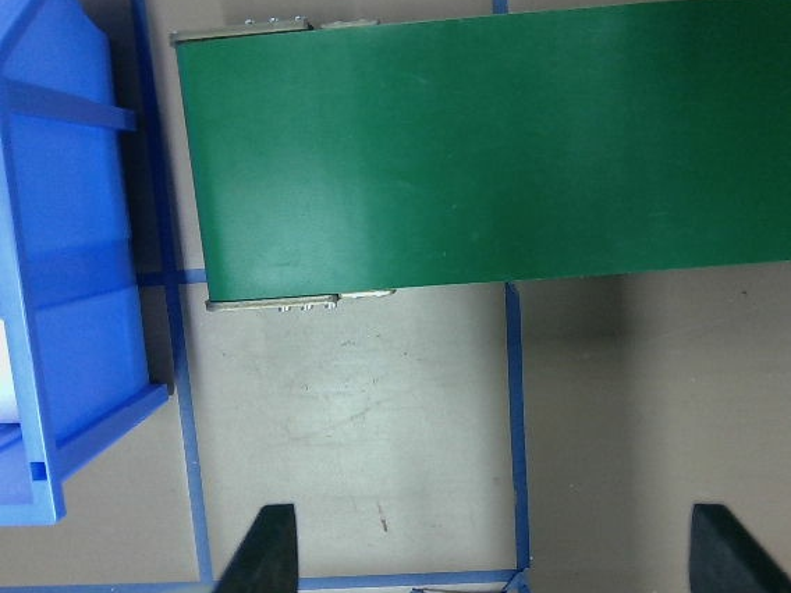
Horizontally, the blue bin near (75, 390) is offset from the gripper to the left.
Moving straight along its axis, the tool tip reaches the level of the blue bin after twenty-one centimetres.
